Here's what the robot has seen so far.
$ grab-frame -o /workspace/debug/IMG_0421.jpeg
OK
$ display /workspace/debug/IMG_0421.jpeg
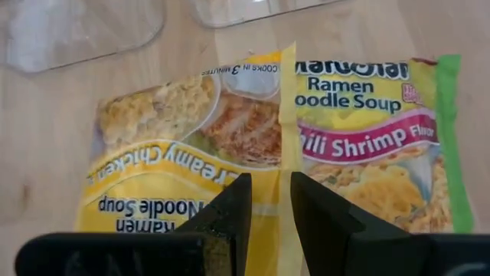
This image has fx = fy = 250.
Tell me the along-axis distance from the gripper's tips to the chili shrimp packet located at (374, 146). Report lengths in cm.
2.2
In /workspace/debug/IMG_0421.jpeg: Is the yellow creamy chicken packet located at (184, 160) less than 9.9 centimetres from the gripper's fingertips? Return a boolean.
true
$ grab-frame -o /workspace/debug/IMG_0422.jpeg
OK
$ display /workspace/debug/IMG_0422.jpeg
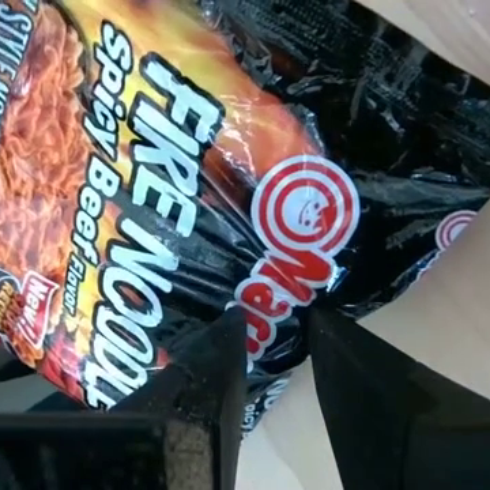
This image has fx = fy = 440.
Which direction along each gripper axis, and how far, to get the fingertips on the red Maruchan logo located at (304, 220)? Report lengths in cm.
right by 0.4, up by 2.8 and back by 0.4
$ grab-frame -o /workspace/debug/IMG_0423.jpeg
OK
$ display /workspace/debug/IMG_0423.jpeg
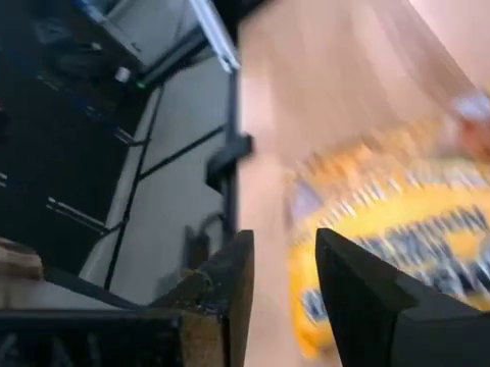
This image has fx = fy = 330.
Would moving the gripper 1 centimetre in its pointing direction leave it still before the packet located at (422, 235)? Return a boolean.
true
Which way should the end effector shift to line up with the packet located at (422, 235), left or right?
right
